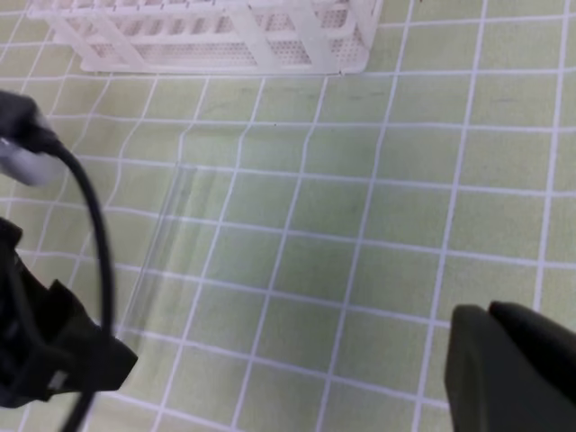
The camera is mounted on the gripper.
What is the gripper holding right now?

Nothing that can be seen.

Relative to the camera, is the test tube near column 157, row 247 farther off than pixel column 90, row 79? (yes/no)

no

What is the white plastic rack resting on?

It is resting on the green surface with white grid lines.

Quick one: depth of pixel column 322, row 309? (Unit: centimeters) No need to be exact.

Close to 31 cm.

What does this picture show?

A clear, thin tube lies on a green surface with a white grid, with a white plastic basket-like rack at the top and black gripper parts at the edges.

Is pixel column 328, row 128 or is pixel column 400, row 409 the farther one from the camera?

Pixel column 328, row 128 is the farther one.

